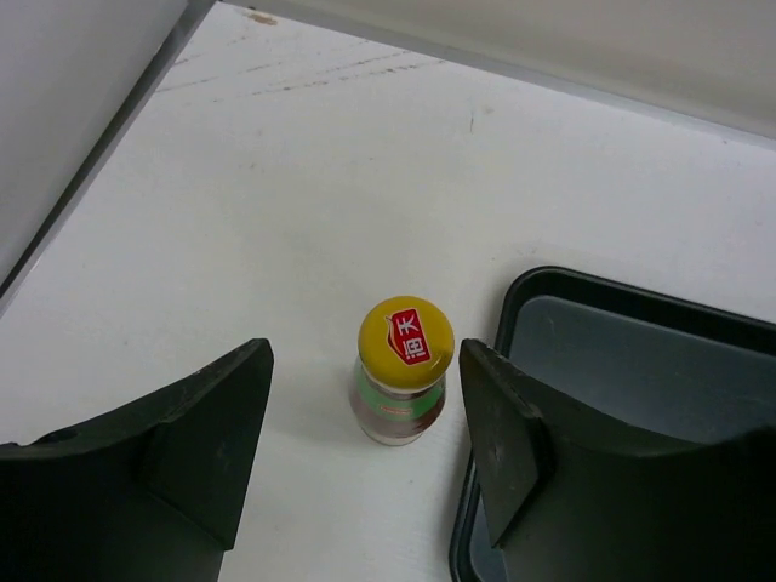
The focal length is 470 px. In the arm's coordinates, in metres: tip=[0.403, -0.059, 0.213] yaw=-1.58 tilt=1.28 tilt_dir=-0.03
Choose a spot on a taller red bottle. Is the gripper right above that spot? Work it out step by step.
Taller red bottle: pixel (404, 367)
Spot straight below the gripper: (363, 360)
Gap right in the picture ≈ 0.013 m
Gap up in the picture ≈ -0.003 m
Picture right, in the arm's axes = (cos(yaw), sin(yaw)) = (cos(-1.58), sin(-1.58)) = (-0.009, -1.000)
Picture up, in the arm's axes = (-sin(yaw), cos(yaw)) = (1.000, -0.009)
Move = gap right * picture right + gap up * picture up = 0.013 * (-0.009, -1.000) + (-0.003) * (1.000, -0.009) = (-0.003, -0.013) m
Target = tip + move = (0.403, -0.059) + (-0.003, -0.013) = (0.400, -0.072) m
Distance to move = sqrt((-0.003)^2 + (-0.013)^2) = 0.013 m
Lined up (within 0.02 m)? 0.013 < 0.02, so yes
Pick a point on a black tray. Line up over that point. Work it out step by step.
Black tray: pixel (632, 344)
Spot straight below the gripper: (363, 360)
Gap right in the picture ≈ 0.202 m
Gap up in the picture ≈ 0.061 m
Picture right, in the arm's axes = (cos(yaw), sin(yaw)) = (cos(-1.58), sin(-1.58)) = (-0.009, -1.000)
Picture up, in the arm's axes = (-sin(yaw), cos(yaw)) = (1.000, -0.009)
Move = gap right * picture right + gap up * picture up = 0.202 * (-0.009, -1.000) + 0.061 * (1.000, -0.009) = (0.059, -0.203) m
Target = tip + move = (0.403, -0.059) + (0.059, -0.203) = (0.462, -0.262) m
Distance to move = sqrt(0.059^2 + (-0.203)^2) = 0.211 m
Lined up to begin with (within 0.02 m)? 0.211 >= 0.02, so no
